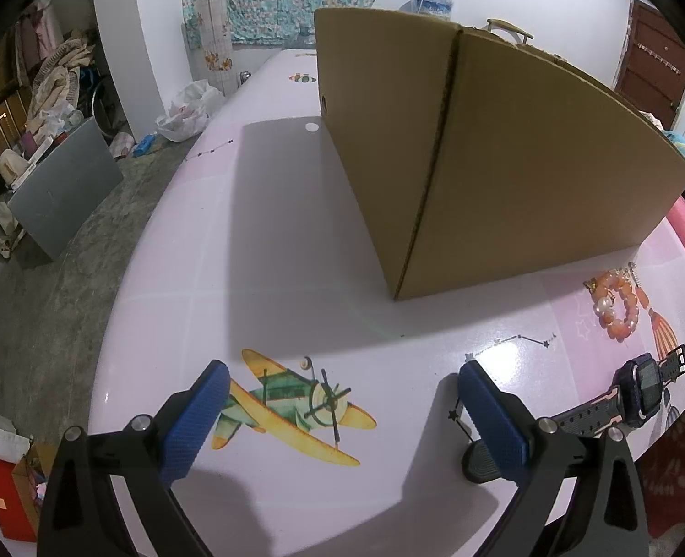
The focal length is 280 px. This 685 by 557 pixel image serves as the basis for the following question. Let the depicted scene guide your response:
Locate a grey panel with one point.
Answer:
[66,187]

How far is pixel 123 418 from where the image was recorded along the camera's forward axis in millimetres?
95

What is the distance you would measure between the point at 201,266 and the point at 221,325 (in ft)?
0.132

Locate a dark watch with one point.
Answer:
(633,393)

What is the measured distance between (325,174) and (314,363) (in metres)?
0.130

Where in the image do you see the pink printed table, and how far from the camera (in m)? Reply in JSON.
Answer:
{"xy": [295, 255], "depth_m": 0.147}

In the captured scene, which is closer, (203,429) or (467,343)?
(203,429)

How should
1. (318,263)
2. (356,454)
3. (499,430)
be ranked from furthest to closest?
1. (318,263)
2. (356,454)
3. (499,430)

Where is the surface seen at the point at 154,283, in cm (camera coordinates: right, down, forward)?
(-10.8, 0.2, 13.7)

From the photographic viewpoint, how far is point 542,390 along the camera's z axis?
0.343 feet

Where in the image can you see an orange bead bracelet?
[617, 303]

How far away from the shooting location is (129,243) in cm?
77.7

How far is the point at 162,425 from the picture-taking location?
63 millimetres

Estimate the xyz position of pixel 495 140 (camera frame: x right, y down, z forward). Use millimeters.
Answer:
(41, -38, 61)

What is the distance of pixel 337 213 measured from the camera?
0.540 ft

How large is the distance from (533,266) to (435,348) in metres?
0.079

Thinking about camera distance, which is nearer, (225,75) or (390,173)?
(390,173)

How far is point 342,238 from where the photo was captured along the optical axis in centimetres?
15.4

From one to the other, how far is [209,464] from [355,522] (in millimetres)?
64

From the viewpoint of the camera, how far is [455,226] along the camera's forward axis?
0.091m

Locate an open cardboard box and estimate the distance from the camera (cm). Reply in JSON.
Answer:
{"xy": [501, 155], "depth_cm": 6.6}

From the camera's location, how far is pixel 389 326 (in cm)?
12.5
